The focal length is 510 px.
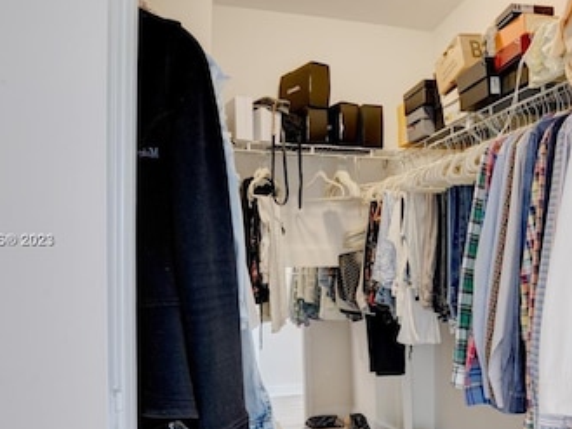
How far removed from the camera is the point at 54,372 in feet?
1.84

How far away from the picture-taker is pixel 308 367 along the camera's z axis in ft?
9.50

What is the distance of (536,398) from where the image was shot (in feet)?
3.19

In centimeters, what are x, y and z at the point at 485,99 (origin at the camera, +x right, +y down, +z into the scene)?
(72, -41, 173)

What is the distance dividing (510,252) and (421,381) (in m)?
1.91

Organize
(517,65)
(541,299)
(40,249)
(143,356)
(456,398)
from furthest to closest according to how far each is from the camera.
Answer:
(456,398)
(517,65)
(541,299)
(143,356)
(40,249)

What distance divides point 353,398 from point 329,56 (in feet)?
6.54

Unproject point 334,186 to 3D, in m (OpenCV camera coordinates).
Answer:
(0.28, -0.15, 2.77)

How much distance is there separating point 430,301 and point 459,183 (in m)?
0.47

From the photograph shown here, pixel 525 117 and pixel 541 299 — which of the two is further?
pixel 525 117

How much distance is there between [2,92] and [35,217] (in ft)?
0.41

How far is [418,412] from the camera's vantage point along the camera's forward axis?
110 inches

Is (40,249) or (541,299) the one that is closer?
(40,249)

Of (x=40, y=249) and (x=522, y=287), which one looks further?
(x=522, y=287)

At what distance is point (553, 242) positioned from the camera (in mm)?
972

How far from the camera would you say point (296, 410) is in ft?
9.51

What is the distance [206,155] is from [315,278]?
6.23 ft

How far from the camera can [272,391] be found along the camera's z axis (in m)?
2.89

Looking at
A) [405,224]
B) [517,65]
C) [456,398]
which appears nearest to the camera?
[517,65]

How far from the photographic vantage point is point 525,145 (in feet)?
3.85

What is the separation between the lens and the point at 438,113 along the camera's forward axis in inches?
87.9

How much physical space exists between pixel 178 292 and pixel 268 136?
5.71ft

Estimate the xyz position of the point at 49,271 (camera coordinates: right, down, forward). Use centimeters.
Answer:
(-23, 6, 57)
